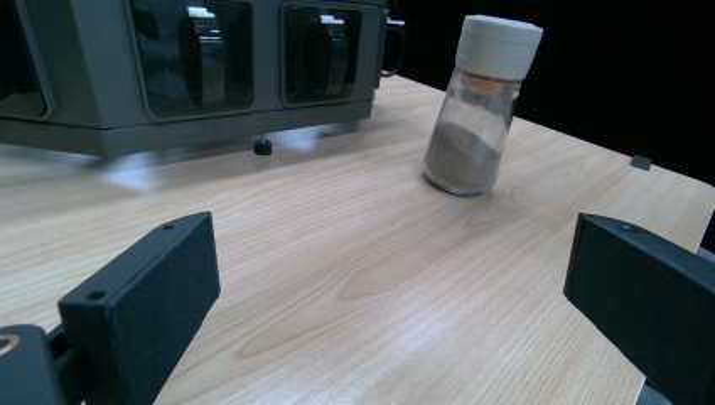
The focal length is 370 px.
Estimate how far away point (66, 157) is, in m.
0.299
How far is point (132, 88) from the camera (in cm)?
25.7
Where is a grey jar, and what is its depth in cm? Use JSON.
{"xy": [479, 105], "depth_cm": 29.2}
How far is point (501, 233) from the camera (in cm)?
28.3
